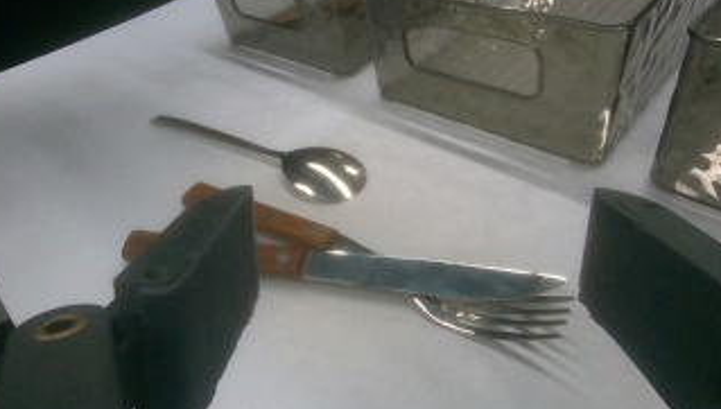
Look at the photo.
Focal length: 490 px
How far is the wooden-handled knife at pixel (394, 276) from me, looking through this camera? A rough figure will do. approximately 21 centimeters
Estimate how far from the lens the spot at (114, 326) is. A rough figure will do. approximately 7 centimeters
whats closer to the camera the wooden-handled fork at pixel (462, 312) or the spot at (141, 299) the spot at (141, 299)
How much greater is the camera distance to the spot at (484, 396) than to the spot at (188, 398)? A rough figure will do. approximately 11 centimeters
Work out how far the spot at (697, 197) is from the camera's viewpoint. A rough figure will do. approximately 21 centimeters
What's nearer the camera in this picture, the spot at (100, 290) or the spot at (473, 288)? the spot at (473, 288)
